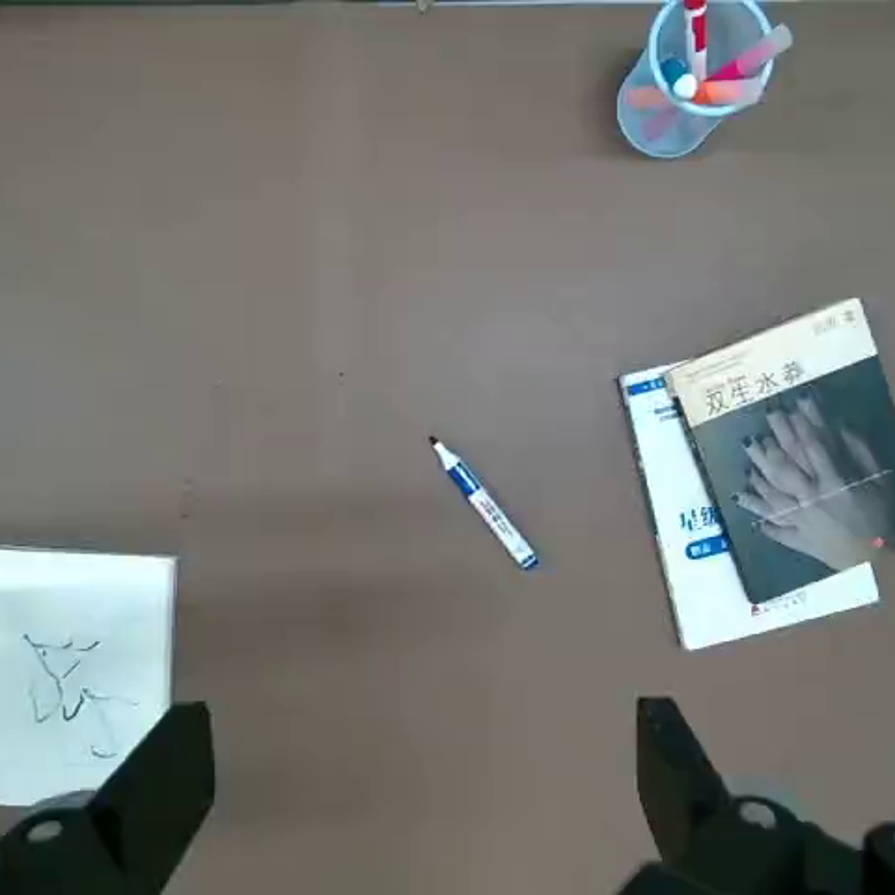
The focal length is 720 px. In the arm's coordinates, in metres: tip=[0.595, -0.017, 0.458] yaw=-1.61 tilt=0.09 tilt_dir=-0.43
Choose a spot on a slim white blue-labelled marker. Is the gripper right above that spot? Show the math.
Slim white blue-labelled marker: pixel (465, 480)
Spot straight below the gripper: (443, 500)
Offset right in the image: about 0.017 m
Offset up in the image: about 0.018 m
Image right, in the arm's axes = (cos(yaw), sin(yaw)) = (cos(-1.61), sin(-1.61)) = (-0.039, -0.999)
Image up, in the arm's axes = (-sin(yaw), cos(yaw)) = (0.999, -0.039)
Move = offset right * image right + offset up * image up = 0.017 * (-0.039, -0.999) + 0.018 * (0.999, -0.039) = (0.017, -0.018) m
Goal = tip + move = (0.595, -0.017) + (0.017, -0.018) = (0.612, -0.035) m
Distance to move = sqrt(0.017^2 + (-0.018)^2) = 0.025 m
Lined up (within 0.02 m)? 0.025 >= 0.02, so no
